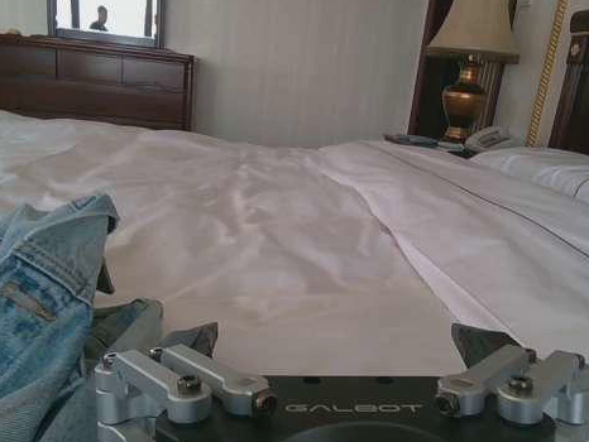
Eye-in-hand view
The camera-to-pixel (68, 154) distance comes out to 1057 mm.
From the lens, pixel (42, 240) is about 306 mm away.
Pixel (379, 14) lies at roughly 3442 mm from the camera.
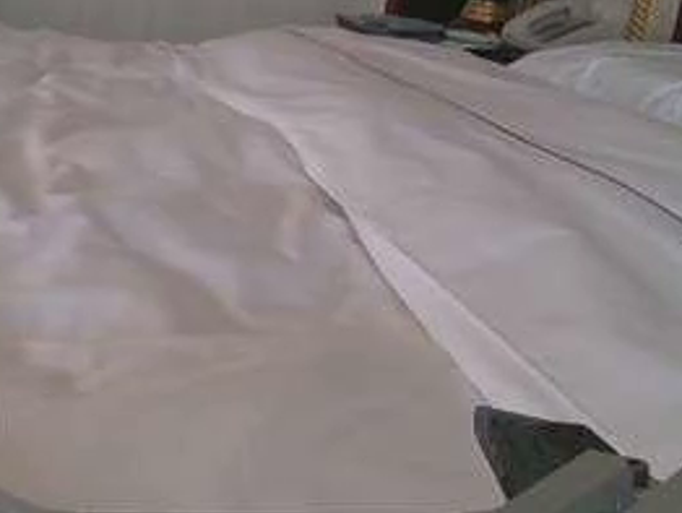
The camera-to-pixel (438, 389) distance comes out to 525 mm.
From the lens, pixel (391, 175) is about 789 mm away.
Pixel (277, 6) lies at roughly 3643 mm from the camera.
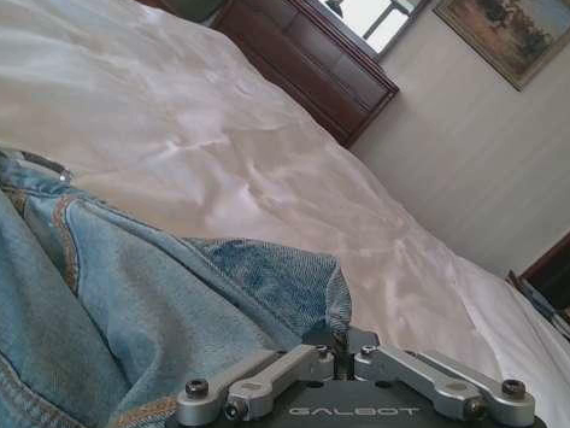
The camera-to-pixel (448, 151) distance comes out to 3295 mm.
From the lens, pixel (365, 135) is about 3404 mm away.
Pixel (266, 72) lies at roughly 2995 mm from the camera.
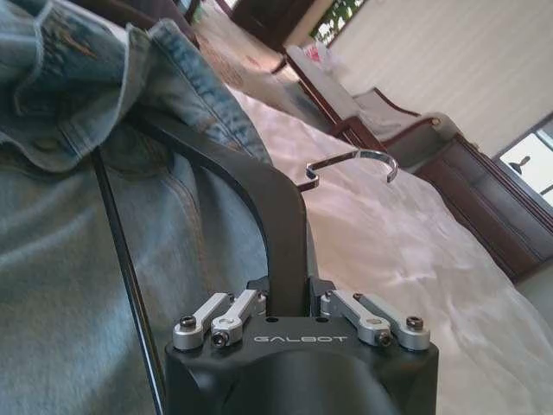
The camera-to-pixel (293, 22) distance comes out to 4635 mm.
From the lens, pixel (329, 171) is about 695 mm away.
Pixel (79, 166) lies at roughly 286 mm from the camera.
